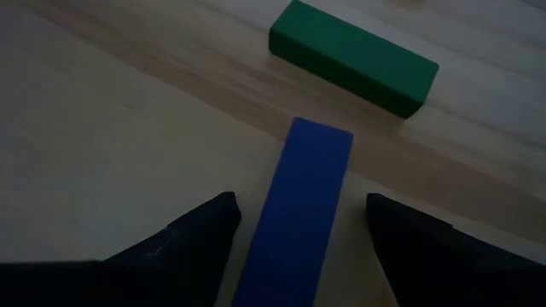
claw alignment to the green block at (x=354, y=55): 0.02m right, then 0.05m up.
fingertip approach distance the green block at (x=354, y=55): 0.02m.
the blue block at (x=304, y=196) from gripper fingertips: 0.02m.
